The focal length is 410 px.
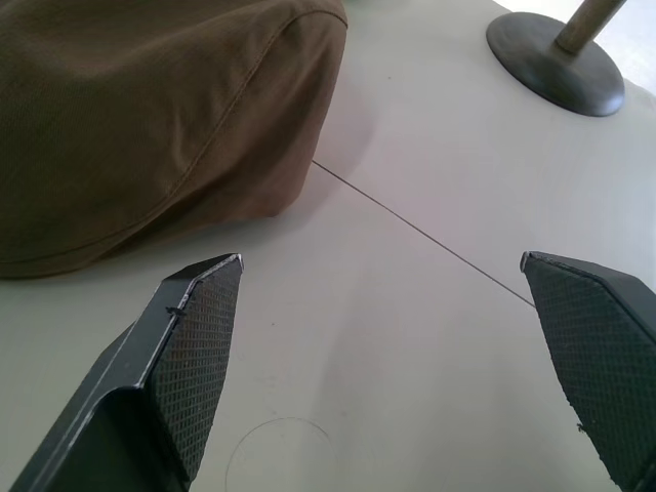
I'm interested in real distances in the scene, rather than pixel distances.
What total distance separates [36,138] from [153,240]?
0.061 metres

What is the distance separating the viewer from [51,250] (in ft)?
0.561

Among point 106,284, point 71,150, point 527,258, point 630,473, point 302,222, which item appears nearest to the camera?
point 630,473

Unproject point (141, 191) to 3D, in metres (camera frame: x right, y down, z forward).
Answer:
(-0.074, -0.022, 0.165)

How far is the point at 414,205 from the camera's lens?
275 millimetres

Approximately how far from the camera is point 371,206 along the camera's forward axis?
0.862 feet

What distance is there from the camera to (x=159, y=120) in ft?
0.516

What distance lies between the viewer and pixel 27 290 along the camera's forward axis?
0.566 ft

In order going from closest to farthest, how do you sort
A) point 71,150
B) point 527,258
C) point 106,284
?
1. point 527,258
2. point 71,150
3. point 106,284

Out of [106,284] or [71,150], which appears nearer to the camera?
[71,150]

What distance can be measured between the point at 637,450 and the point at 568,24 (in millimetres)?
487

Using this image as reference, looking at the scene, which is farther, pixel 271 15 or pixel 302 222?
pixel 302 222

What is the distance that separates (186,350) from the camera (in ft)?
0.223

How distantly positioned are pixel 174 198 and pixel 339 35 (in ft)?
0.406

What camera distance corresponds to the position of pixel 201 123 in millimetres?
168

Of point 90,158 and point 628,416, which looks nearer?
point 628,416

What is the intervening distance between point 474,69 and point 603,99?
0.433 ft

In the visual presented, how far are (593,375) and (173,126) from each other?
157mm

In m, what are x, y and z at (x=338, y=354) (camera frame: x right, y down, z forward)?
(0.008, 0.053, 0.198)

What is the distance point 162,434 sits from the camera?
6.2 centimetres

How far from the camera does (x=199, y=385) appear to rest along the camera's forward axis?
0.073 m

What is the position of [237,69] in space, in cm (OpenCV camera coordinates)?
(-3.7, -7.6, 17.2)

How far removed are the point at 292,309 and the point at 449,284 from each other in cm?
10.0
